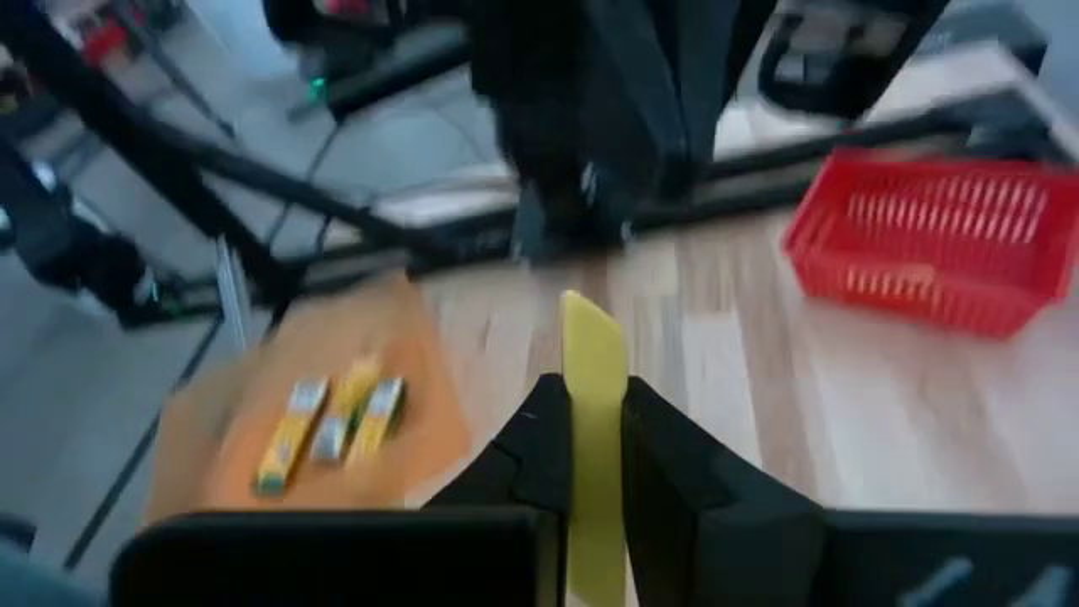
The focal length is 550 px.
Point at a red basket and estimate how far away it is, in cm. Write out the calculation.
Position in the image: (934, 241)
Edge pixels: (914, 315), (949, 163)
Size in the image = √((949 − 914)² + (315 − 163)²) = 156 px
Actual size ≈ 10.9 cm
Distance = focal length × actual size ÷ size in the image = 550 × 10.9 ÷ 156 = 38.4 cm
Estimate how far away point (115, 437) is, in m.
2.021
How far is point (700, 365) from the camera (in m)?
0.420
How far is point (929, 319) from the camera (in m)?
0.372
